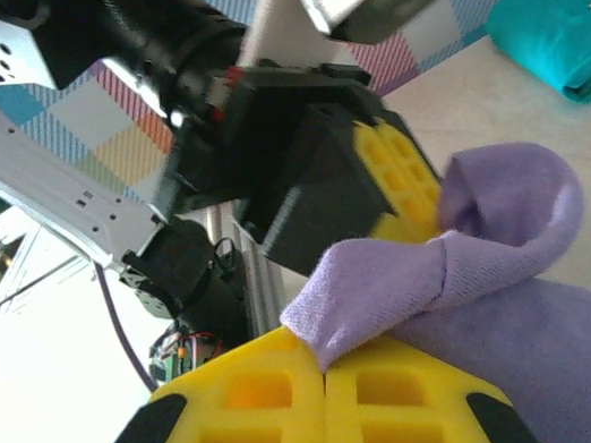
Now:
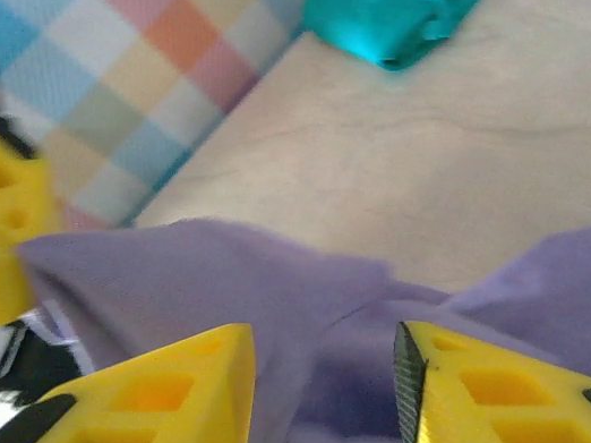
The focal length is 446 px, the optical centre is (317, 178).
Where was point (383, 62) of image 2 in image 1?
[565, 89]
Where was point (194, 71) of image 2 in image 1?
[360, 48]
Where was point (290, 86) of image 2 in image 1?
[451, 88]
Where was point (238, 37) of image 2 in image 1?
[412, 26]
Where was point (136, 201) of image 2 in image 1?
hidden
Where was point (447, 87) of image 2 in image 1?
out of view
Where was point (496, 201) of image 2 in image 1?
out of view
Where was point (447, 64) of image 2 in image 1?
out of view
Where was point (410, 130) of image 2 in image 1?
[574, 168]
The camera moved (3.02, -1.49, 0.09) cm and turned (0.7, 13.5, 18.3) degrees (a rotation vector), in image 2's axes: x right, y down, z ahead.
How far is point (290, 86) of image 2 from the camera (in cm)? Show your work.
Same point in image 1: (451, 88)
Lens distortion: small
Corrected for the turn = (451, 88) rotated by (-0.7, -13.5, -18.3) degrees = (311, 77)
Disparity in x = 311 − 290 = 21 px
Pixels from centre = 311 − 317 = -6 px
Depth = (focal length × move right − pixels from centre × move ahead) ÷ disparity = (446 × 3.02 − (-6) × 0.09) ÷ 21 = (1346.92 − (-0.54)) ÷ 21 = 1347.46 ÷ 21 = 64.2 cm
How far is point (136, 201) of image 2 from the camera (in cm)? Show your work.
Same point in image 1: hidden, so can't triangulate
Depth ≈ 72.5 cm
